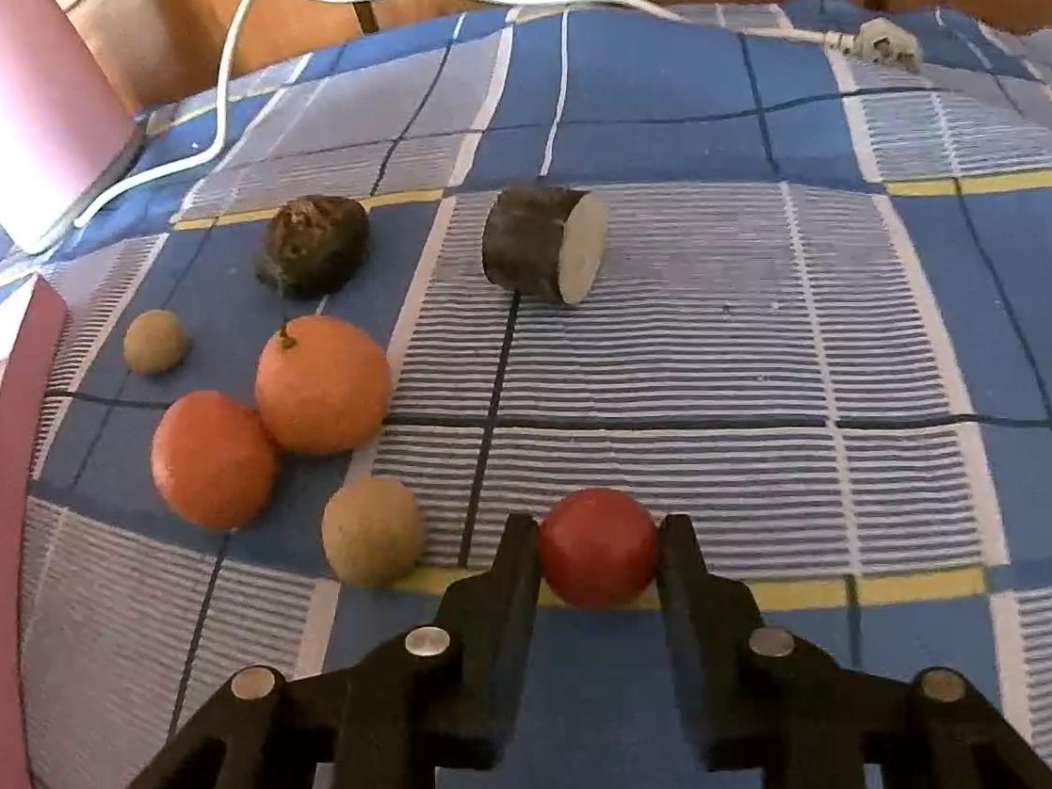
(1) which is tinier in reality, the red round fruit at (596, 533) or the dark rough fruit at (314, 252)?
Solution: red round fruit
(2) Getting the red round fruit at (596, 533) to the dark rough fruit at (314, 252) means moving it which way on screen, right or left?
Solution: left
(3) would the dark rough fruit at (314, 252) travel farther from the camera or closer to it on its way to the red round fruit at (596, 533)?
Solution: closer
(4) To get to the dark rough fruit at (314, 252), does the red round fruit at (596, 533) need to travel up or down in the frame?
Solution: up
